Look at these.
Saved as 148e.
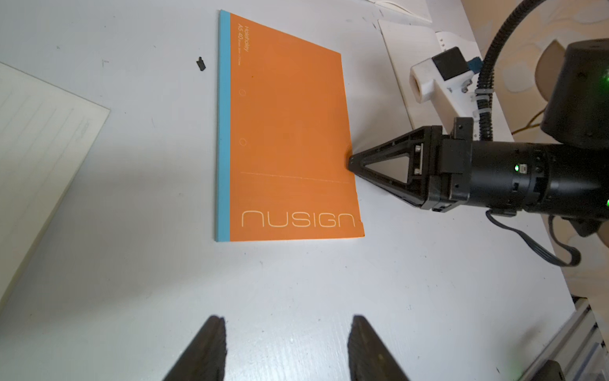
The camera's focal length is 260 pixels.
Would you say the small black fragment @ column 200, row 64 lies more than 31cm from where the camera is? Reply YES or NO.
NO.
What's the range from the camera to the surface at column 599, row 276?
52cm.
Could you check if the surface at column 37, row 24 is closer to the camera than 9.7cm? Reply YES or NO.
NO.
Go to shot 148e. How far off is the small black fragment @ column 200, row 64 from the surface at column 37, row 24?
11cm.
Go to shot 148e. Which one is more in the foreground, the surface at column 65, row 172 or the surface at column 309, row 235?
The surface at column 65, row 172.
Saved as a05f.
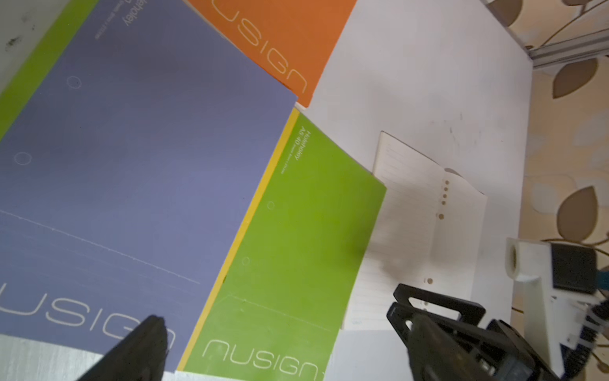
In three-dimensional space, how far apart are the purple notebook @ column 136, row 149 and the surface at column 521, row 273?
29cm.
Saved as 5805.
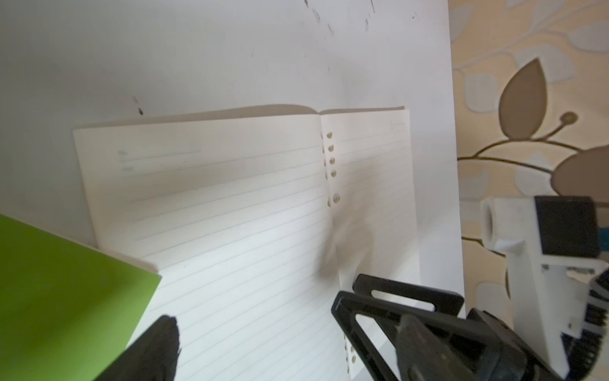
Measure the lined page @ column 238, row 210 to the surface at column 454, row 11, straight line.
51cm.
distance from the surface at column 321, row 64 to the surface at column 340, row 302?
16cm.
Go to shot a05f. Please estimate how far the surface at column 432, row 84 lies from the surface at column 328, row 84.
19cm.
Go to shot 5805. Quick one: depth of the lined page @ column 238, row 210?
15cm.
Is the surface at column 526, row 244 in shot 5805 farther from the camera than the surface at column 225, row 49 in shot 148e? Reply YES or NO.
NO.
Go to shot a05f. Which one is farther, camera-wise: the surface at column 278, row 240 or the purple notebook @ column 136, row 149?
The surface at column 278, row 240.
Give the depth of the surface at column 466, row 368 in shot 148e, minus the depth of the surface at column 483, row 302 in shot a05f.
-18cm.
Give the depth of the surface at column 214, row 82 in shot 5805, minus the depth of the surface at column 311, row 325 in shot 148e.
-9cm.
